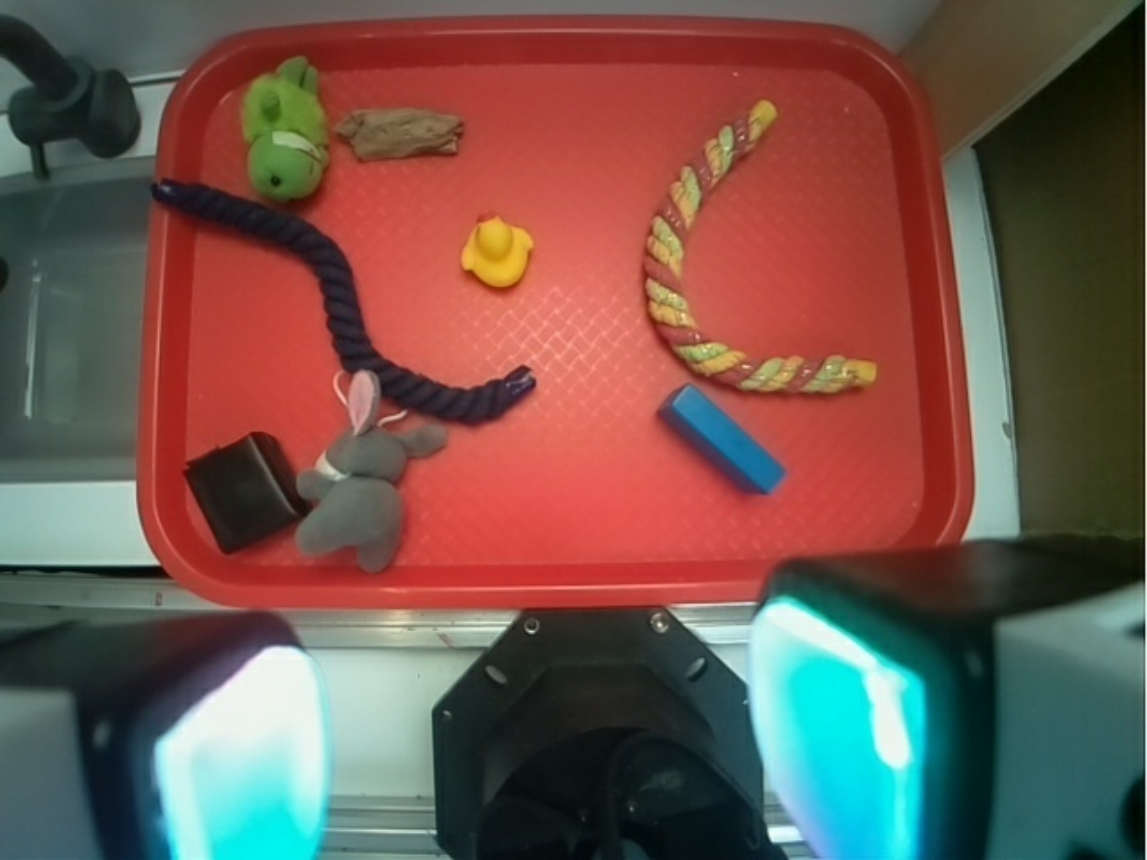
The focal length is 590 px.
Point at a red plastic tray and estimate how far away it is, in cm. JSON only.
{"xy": [556, 536], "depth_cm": 28.9}
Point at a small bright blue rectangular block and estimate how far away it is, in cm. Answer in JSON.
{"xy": [721, 438], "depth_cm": 27.2}
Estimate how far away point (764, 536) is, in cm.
29.1
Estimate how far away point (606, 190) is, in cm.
30.1
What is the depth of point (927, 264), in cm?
29.2
